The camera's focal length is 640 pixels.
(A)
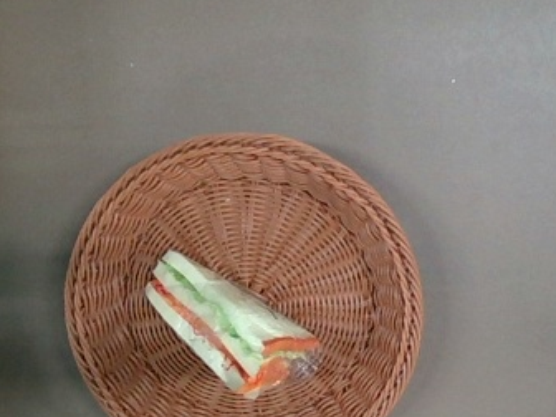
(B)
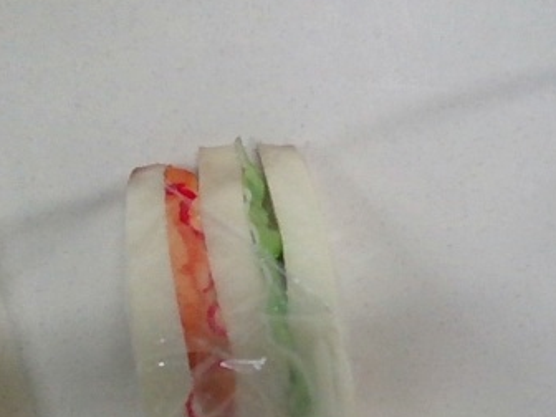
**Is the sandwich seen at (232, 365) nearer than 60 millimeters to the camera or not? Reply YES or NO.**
NO

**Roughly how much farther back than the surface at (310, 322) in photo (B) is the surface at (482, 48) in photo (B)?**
roughly 54 millimeters

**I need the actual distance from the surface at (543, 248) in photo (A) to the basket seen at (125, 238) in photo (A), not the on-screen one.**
roughly 362 millimeters

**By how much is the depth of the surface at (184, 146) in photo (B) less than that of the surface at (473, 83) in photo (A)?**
346 millimeters

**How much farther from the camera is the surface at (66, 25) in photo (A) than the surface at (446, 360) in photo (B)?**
371 millimeters

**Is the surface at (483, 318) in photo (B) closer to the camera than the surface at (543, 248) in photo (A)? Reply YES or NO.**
YES

